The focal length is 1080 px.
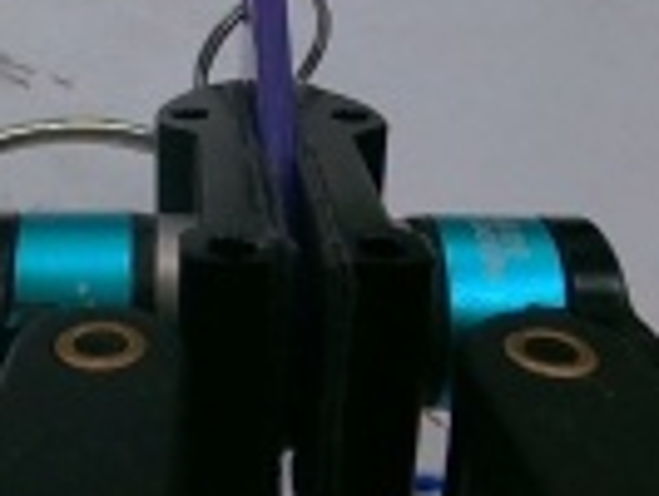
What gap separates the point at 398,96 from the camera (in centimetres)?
21.3

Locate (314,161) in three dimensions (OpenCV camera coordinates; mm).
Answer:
(-2, -8, 101)

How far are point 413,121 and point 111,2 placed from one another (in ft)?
0.21

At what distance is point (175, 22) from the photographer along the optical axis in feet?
0.70

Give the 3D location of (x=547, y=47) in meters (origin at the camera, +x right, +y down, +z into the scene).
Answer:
(0.044, -0.041, 0.226)

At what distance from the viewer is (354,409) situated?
3.38 inches

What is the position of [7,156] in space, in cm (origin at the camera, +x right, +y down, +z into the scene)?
(-5.9, -1.7, 19.1)

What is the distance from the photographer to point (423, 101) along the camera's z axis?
8.40 inches

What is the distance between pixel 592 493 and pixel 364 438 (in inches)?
1.02

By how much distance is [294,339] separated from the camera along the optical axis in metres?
0.09

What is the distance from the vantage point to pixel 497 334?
0.08 meters

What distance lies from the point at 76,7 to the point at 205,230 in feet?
0.45

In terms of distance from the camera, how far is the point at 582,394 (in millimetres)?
73

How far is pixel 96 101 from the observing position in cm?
20.0

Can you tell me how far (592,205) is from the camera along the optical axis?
0.21 m
